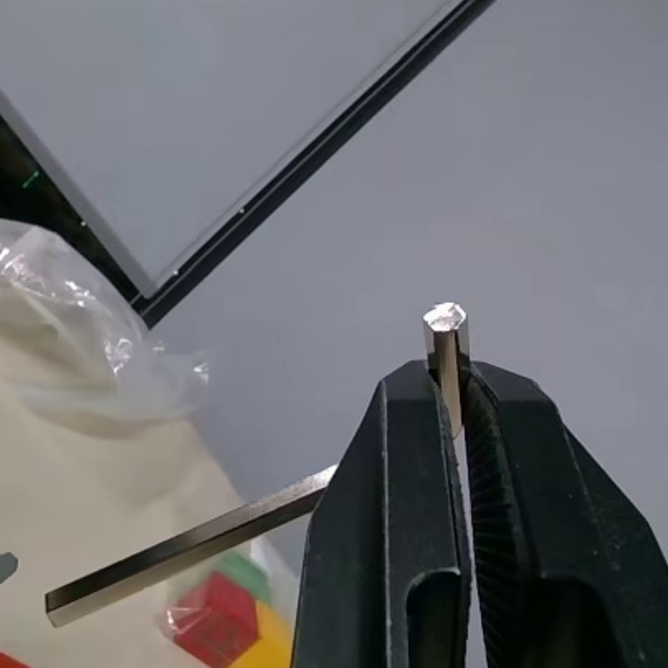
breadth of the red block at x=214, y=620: 2 inches
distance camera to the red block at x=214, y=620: 15 inches
